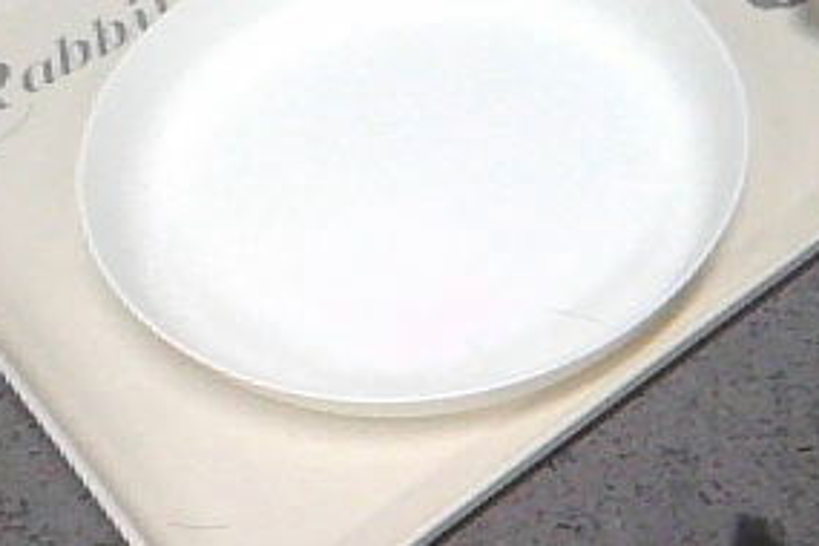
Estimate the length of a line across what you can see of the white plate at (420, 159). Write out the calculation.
True span ≈ 18.1 cm
Edges: (81, 165), (745, 165)
Span in the image = 745 - 81 = 664 px
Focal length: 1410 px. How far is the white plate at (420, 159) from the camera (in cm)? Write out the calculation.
Distance = focal length · true span / span in the image = 1410 · 18.1 / 664 = 38.4 cm
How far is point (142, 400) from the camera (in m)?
0.361
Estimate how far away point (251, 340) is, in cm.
36.3
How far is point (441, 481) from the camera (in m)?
0.338
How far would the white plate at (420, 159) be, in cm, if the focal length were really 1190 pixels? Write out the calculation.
Distance = focal length · true span / span in the image = 1190 · 18.1 / 664 = 32.4 cm
